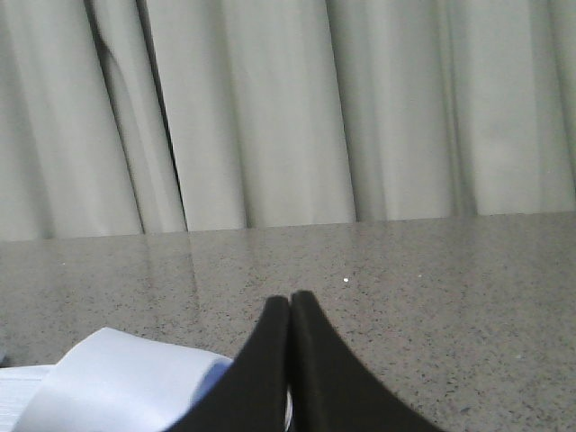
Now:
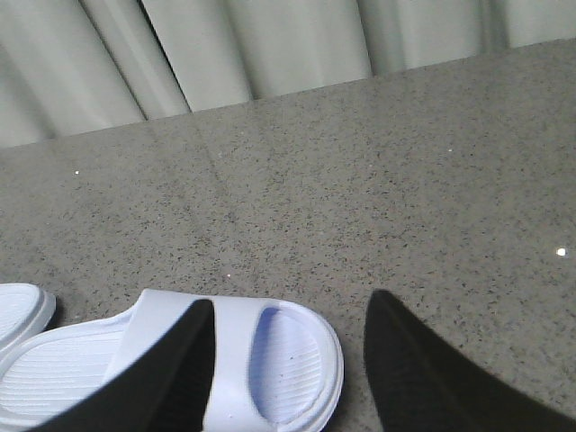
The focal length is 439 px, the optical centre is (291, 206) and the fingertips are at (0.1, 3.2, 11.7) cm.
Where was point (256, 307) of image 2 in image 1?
[208, 359]
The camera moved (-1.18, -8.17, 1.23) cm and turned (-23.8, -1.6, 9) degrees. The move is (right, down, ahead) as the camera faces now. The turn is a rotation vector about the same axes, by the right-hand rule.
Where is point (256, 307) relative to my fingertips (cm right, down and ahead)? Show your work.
Match in image 1: (208, 359)
Lens distortion: small
Corrected for the turn = (208, 359) rotated by (23.8, 1.6, -9) degrees = (235, 181)
Disparity in y = 181 - 307 = -126 px
Pixels from centre = 181 - 206 = -25 px
Depth = (focal length * move down - pixels from centre * move ahead) / disparity = (439 * (-8.17) - (-25) * 1.23) / (-126) = (-3586.63 - (-30.75)) / (-126) = -3555.88 / (-126) = 28.2 cm
Right of the camera = (x - centre x) * depth / focal length = (256 - 291) * 28.2 / 439 = -2.2 cm
Down from the camera = (y - centre y) * depth / focal length = (307 - 206) * 28.2 / 439 = 6.5 cm
Offset = (right, down, depth) - fingertips = (-2.2, 6.5, 28.2) - (0.1, 3.2, 11.7) = (-2.3, 3.3, 16.5) cm
If I closed now, would that point be between the fingertips? no
